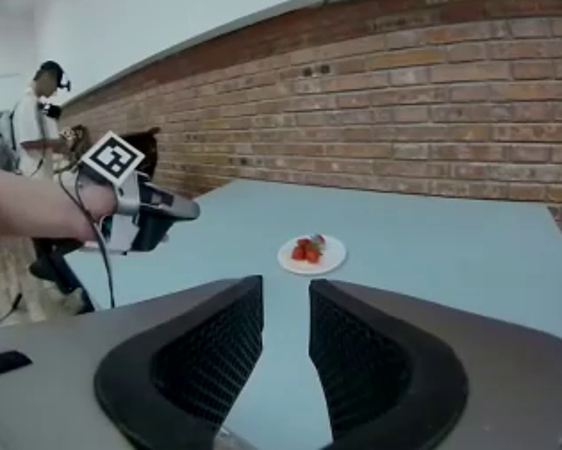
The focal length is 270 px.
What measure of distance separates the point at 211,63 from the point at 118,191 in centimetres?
101.4

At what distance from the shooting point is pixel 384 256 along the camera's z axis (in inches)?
23.47

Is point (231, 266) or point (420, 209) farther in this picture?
point (420, 209)

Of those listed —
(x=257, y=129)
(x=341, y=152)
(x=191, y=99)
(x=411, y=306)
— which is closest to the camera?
(x=411, y=306)

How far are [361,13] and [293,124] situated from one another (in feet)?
1.535

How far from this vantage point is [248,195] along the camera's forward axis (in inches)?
40.95

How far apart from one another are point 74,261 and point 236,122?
2.698ft

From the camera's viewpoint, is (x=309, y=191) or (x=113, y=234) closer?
(x=113, y=234)

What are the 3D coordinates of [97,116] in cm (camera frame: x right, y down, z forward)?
(-170.3, -88.5, 206.2)

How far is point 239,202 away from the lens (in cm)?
99.3

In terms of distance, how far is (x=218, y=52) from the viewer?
101.2 cm

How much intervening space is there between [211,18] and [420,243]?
1035 millimetres

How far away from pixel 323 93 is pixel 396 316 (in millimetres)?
905

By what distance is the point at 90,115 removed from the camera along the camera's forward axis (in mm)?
2161

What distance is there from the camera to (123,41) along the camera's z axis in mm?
1198

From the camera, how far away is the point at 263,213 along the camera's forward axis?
34.70 inches

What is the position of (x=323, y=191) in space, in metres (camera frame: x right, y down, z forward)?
(0.156, -0.116, 0.977)

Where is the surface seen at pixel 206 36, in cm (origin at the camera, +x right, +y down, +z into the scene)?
(-32.2, -75.0, 90.3)

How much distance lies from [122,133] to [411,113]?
201.0cm

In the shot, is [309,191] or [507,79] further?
[309,191]

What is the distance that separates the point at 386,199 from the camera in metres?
0.843

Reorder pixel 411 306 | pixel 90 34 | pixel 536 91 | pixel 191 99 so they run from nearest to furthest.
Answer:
pixel 411 306, pixel 536 91, pixel 191 99, pixel 90 34

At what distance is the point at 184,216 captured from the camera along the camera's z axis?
1.388 ft
